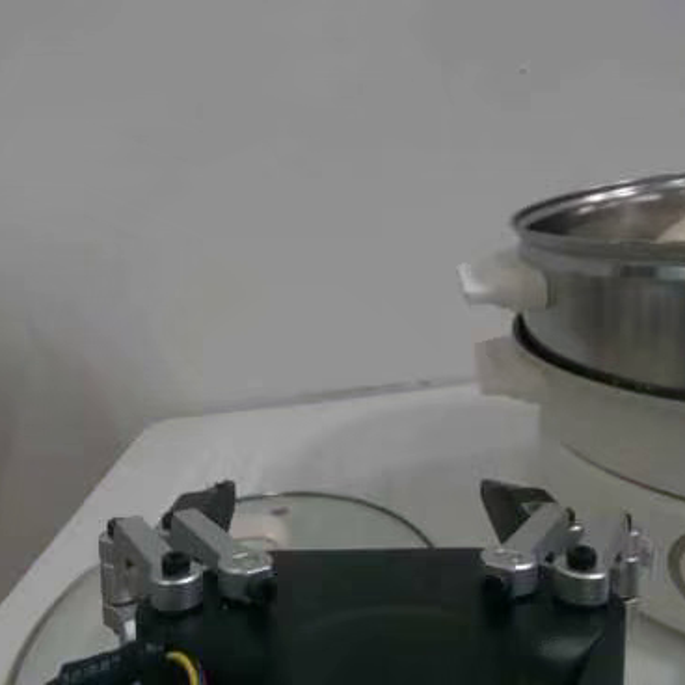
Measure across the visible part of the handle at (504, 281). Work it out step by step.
Actual size ≈ 4.4 cm
Opposite edges: (463, 289), (543, 275)
Size in the image = √((543 - 463)² + (289 - 275)²) = 81 px
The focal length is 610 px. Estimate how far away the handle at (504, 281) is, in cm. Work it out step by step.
Distance = focal length × actual size / size in the image = 610 × 4.4 / 81 = 33.1 cm
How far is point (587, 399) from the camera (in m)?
0.314
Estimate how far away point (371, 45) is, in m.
0.613
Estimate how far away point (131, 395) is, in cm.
75.8
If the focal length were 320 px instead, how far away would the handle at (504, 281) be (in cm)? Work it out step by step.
Distance = focal length × actual size / size in the image = 320 × 4.4 / 81 = 17.4 cm
